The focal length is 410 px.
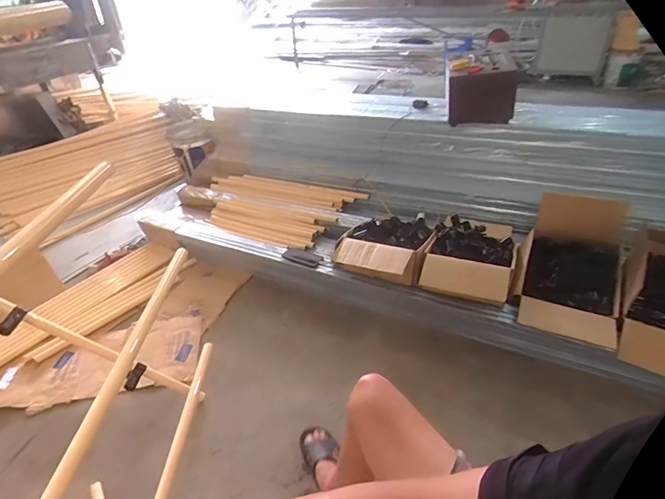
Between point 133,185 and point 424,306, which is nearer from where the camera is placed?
point 424,306

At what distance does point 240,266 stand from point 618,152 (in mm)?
1692

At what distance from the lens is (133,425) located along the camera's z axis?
1.265 meters

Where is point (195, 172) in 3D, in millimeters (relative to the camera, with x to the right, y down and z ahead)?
(-839, -473, 2507)

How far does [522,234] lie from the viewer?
1.798 meters

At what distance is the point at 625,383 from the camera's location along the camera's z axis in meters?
1.206

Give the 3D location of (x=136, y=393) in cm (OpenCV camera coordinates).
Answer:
(-64.2, 47.2, 133.9)

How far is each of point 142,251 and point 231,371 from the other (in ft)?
2.688

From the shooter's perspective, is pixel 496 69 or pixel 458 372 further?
pixel 496 69

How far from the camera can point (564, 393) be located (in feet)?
4.058

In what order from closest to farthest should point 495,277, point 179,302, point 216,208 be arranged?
point 495,277 → point 179,302 → point 216,208

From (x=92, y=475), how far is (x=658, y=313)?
1.702 m

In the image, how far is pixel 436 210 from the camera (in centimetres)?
194.9

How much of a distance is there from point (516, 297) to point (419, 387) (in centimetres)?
43.7

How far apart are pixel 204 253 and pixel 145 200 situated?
3.172 feet

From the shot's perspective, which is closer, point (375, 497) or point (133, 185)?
point (375, 497)

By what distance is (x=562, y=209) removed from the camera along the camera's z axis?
1486 mm

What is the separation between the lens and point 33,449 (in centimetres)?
120.6

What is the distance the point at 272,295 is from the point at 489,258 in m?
0.877

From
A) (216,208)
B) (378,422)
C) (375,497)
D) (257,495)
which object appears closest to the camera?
(375,497)

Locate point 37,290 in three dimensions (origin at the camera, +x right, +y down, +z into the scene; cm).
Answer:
(-126.3, 17.4, 175.5)

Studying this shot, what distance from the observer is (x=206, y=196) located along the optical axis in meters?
2.106

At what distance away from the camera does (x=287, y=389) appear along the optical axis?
1.377 m
